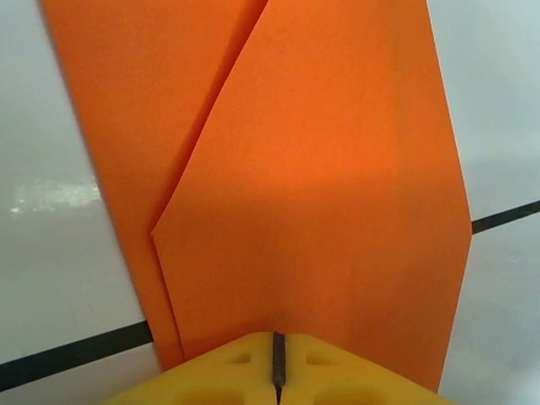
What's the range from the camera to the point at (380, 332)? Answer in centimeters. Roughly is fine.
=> 12
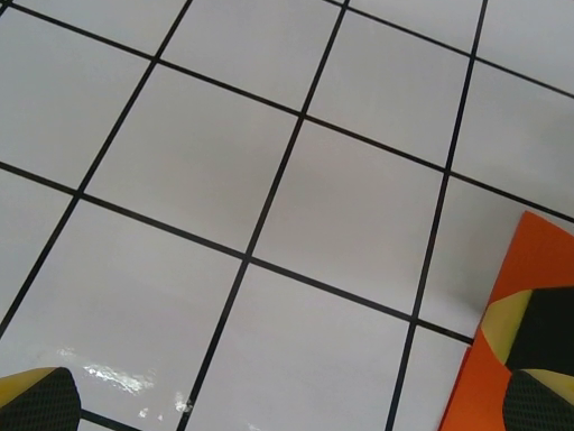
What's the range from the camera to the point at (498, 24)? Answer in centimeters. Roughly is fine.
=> 34
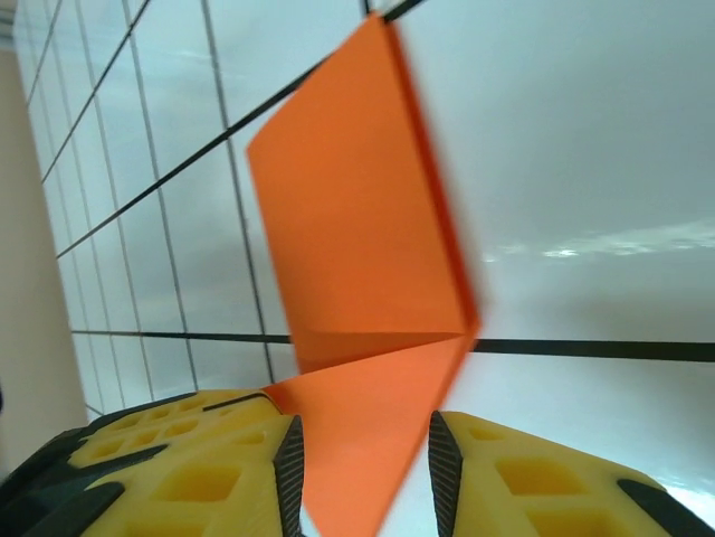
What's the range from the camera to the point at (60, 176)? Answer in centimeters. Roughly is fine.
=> 49
